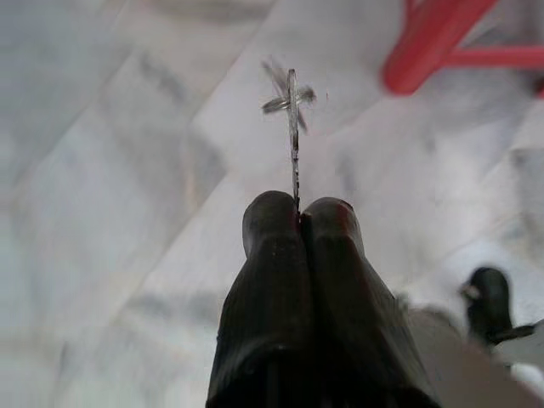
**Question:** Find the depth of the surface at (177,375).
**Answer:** About 634 millimeters

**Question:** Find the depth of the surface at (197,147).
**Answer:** About 677 millimeters

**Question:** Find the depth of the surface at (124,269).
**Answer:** About 670 millimeters

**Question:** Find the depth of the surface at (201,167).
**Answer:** About 672 millimeters

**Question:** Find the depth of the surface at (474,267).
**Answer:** About 612 millimeters

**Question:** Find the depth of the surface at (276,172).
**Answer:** About 656 millimeters

